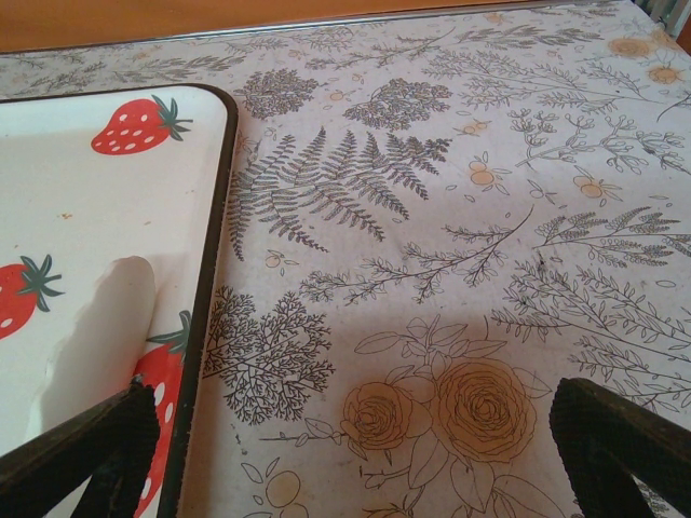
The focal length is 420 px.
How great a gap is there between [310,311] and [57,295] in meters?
0.124

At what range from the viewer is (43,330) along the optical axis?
0.190 metres

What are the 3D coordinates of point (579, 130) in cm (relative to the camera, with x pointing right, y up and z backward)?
(14.2, 8.2, -25.5)

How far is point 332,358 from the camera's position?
17.7cm

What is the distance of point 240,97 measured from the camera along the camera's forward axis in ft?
0.982

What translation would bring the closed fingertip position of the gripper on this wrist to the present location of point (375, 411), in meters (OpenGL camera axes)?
(0.009, -0.026, -0.067)

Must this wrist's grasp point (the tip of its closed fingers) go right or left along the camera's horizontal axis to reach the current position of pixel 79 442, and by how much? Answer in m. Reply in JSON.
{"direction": "left", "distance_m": 0.047}

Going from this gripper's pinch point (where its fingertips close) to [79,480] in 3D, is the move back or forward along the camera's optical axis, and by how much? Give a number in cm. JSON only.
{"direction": "back", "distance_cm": 2.6}

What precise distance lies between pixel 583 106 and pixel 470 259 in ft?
0.497

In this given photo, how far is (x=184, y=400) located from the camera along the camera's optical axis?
0.507 ft

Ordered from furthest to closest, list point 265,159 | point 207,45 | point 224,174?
point 207,45, point 265,159, point 224,174

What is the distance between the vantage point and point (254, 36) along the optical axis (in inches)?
13.95

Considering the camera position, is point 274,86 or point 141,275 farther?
point 274,86

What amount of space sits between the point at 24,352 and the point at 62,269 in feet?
0.148

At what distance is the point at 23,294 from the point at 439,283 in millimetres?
201

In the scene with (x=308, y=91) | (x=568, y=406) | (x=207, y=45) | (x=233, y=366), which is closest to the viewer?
(x=568, y=406)

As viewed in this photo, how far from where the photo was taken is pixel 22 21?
386mm

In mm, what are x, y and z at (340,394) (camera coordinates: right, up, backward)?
(-3, -53, -168)

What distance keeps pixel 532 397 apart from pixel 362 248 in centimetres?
10.1

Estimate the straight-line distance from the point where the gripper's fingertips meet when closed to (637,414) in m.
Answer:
0.054

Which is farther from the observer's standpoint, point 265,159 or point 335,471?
point 265,159

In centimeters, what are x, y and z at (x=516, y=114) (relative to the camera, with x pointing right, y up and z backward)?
(10.9, 9.5, -26.8)

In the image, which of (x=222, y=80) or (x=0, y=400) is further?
(x=222, y=80)

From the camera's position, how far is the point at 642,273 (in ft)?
0.631

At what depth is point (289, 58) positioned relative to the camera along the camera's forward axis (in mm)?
327

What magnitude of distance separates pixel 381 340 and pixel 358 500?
0.062 meters

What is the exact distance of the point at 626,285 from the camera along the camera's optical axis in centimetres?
18.9
